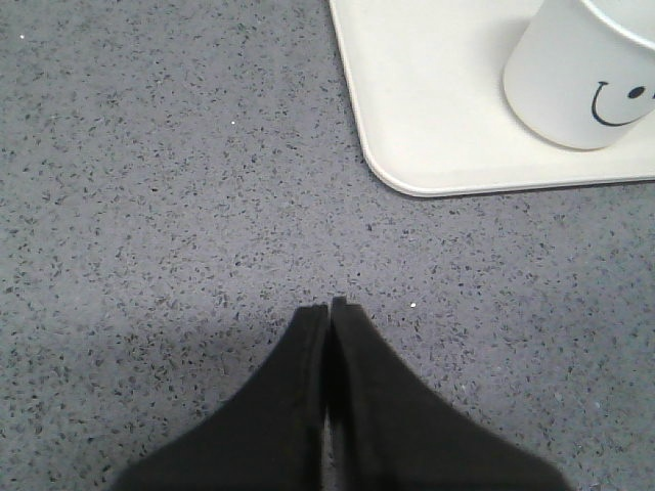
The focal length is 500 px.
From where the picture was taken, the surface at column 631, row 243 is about 0.290 meters away.
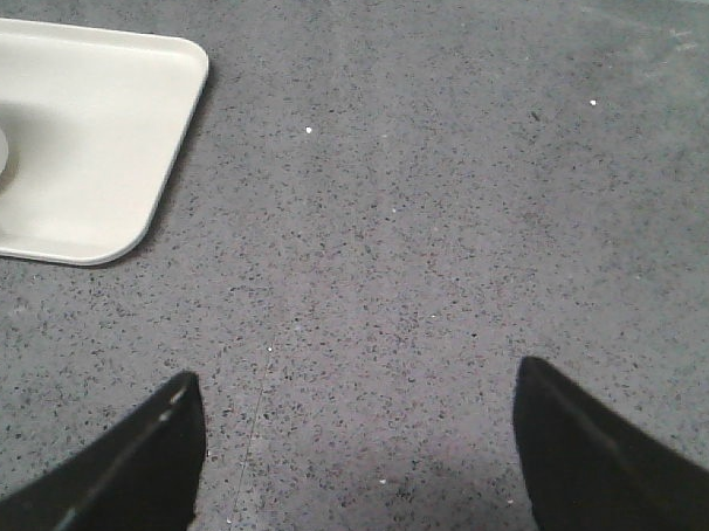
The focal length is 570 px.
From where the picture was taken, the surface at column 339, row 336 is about 0.344 meters away.
